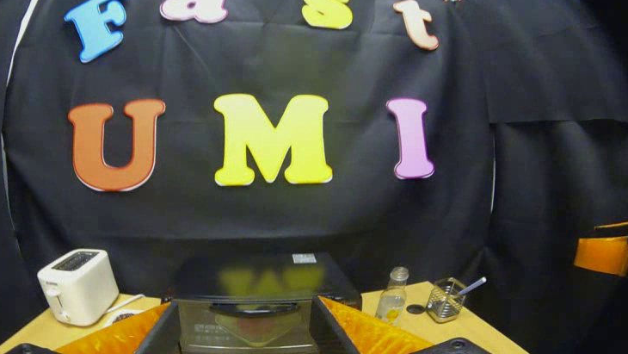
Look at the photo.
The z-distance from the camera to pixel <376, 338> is 0.098 meters.
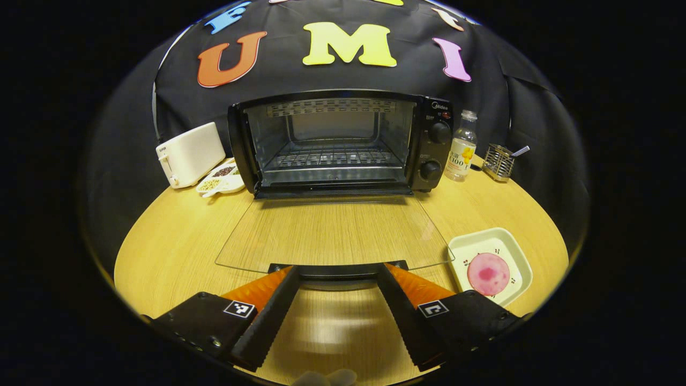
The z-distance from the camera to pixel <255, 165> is 0.240 meters.
